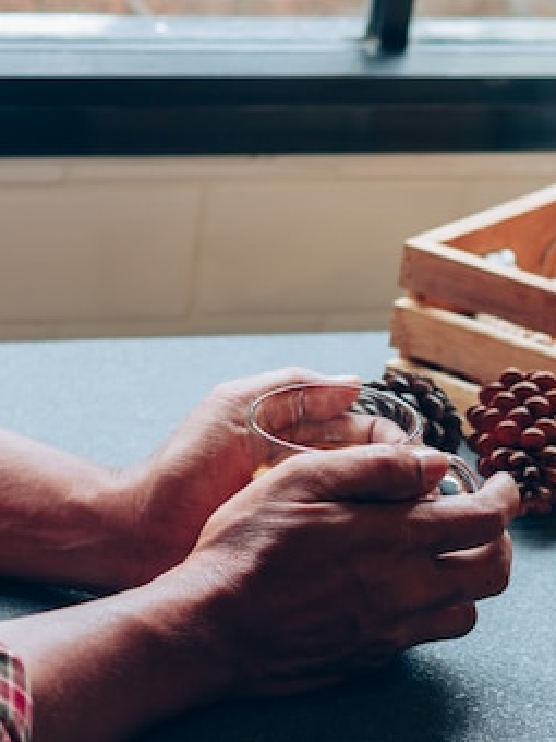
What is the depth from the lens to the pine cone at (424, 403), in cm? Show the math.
Edge pixels: (386, 367), (463, 446)
Real span parallel to the image plane ~ 7.7 cm
Span in pixels = sqrt((463 - 386)**2 + (446 - 367)**2) = 110 px
Focal length ~ 1890 px
Distance = focal length * real span / span in pixels = 1890 * 7.7 / 110 = 132.3 cm
